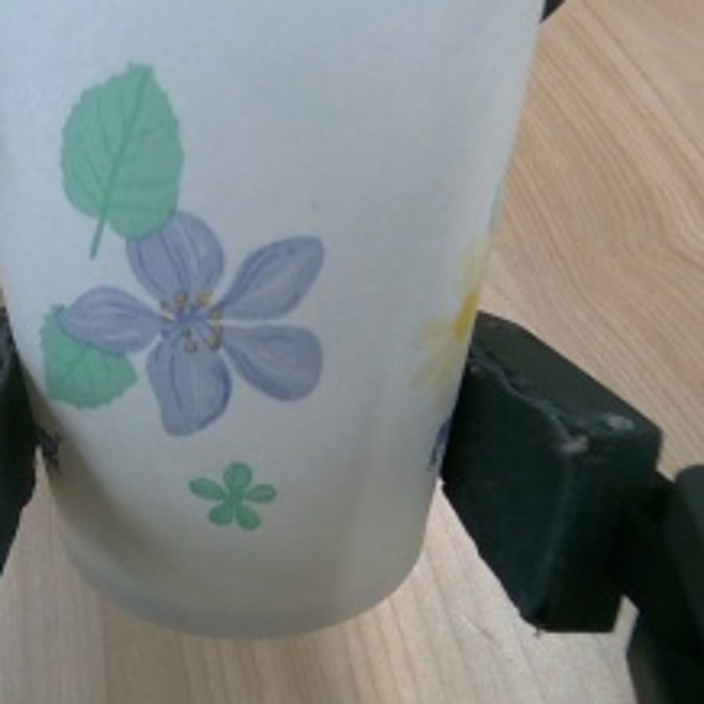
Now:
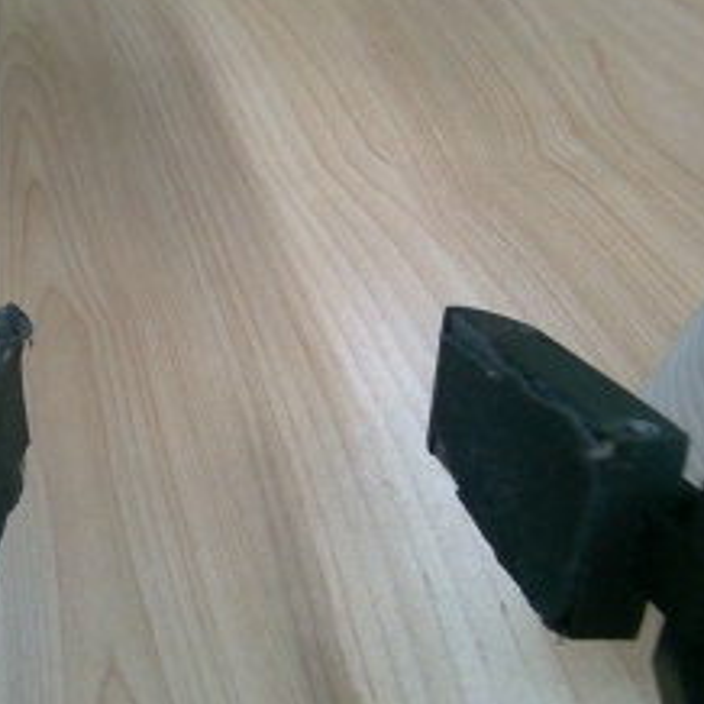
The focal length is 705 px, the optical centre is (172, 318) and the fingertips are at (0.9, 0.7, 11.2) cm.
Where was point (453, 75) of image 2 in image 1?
[563, 144]
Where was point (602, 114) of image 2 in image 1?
out of view
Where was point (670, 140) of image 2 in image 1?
out of view
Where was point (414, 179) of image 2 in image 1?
[519, 264]
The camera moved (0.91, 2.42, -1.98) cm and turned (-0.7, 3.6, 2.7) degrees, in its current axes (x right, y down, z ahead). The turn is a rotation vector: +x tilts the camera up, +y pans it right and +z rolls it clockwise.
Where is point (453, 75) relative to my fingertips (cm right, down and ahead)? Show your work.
In image 1: (563, 144)
Lens distortion: small
Without the rotation = (563, 144) rotated by (0.7, -3.6, -2.7) degrees = (500, 124)
Disparity in y = 124 - 75 = 49 px
Pixels from centre = 124 - 318 = -194 px
Depth = (focal length * move down - pixels from centre * move ahead) / disparity = (705 * 2.42 - (-194) * (-1.98)) / 49 = (1706.1 - 384.12) / 49 = 1321.98 / 49 = 27.0 cm
Right of the camera = (x - centre x) * depth / focal length = (453 - 172) * 27.0 / 705 = 10.8 cm
Down from the camera = (y - centre y) * depth / focal length = (75 - 318) * 27.0 / 705 = -9.3 cm
From the fingertips = (right, down, depth) - fingertips = (10.8, -9.3, 27.0) - (0.9, 0.7, 11.2) = (9.9, -10.0, 15.8) cm
Between the fingers? no
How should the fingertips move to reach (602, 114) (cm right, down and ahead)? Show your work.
In image 1: out of view, so can't triangulate
Depth: about 24.7 cm
Right of the camera = (x - centre x) * depth / focal length = (602 - 172) * 24.7 / 705 = 15.1 cm
Down from the camera = (y - centre y) * depth / focal length = (114 - 318) * 24.7 / 705 = -7.1 cm
From the fingertips = (right, down, depth) - fingertips = (15.1, -7.1, 24.7) - (0.9, 0.7, 11.2) = (14.2, -7.8, 13.5) cm
Between the fingers? no
